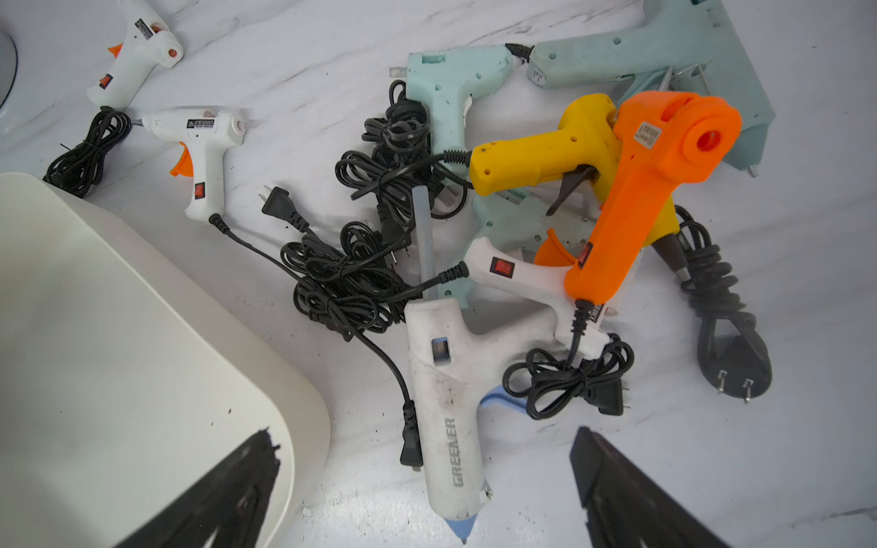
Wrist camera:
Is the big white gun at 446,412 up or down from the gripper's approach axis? Down.
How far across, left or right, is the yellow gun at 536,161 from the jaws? 7.4 cm right.
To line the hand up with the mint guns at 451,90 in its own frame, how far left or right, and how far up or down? 1.7 cm right; 10.1 cm up.
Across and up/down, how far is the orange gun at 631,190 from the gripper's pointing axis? 10.7 cm right; 5.2 cm up.
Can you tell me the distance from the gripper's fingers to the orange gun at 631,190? Approximately 15.8 cm.
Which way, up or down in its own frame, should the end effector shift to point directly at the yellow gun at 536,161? Up.
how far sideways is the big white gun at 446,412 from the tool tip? 1.1 cm right.
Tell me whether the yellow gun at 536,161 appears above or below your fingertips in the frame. Above.
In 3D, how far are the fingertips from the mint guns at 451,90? Approximately 24.9 cm.
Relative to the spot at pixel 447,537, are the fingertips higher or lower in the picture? Higher.
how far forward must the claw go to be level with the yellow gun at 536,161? Approximately 16.2 cm.
